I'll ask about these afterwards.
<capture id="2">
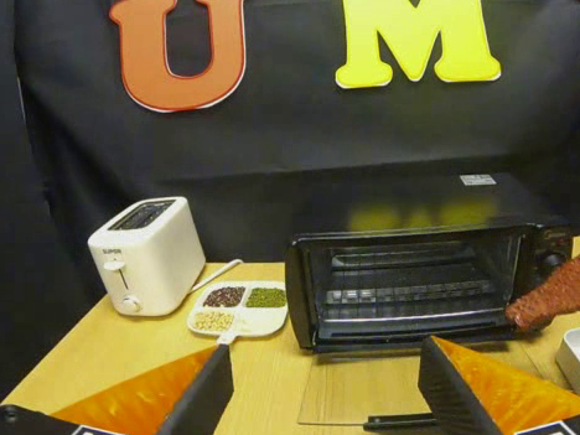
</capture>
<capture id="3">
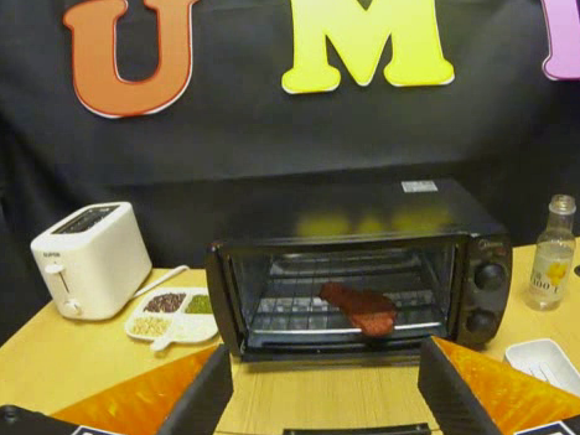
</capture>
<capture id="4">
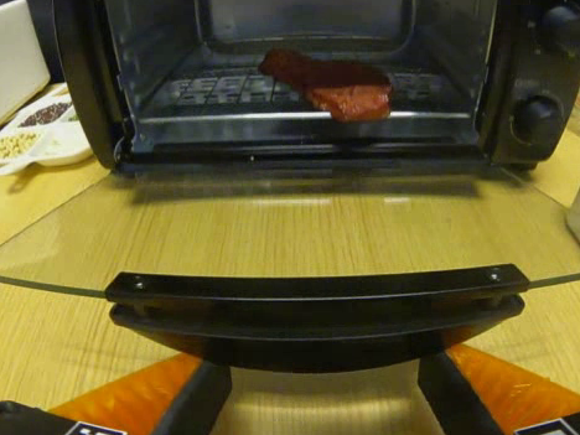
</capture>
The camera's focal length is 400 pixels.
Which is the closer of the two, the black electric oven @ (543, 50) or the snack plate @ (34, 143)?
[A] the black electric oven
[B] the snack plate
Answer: A
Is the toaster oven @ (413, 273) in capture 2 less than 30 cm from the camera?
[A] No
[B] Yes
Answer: A
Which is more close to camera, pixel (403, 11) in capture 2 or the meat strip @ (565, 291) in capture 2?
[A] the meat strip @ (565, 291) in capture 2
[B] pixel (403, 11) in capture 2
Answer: A
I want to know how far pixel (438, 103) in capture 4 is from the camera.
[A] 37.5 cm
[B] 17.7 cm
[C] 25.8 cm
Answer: C
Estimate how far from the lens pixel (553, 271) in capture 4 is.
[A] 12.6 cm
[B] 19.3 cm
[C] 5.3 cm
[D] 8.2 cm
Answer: B
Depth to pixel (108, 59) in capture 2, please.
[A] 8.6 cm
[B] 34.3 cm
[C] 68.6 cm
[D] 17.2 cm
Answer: C
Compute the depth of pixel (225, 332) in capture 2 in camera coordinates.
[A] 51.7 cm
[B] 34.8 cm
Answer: A
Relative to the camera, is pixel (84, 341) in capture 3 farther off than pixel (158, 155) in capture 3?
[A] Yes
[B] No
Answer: B
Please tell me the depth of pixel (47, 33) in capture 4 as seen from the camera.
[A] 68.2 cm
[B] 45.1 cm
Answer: B
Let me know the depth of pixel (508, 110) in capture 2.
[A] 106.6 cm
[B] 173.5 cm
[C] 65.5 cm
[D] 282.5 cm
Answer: C
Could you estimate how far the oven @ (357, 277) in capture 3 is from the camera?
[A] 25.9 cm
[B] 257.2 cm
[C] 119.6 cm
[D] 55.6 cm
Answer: D
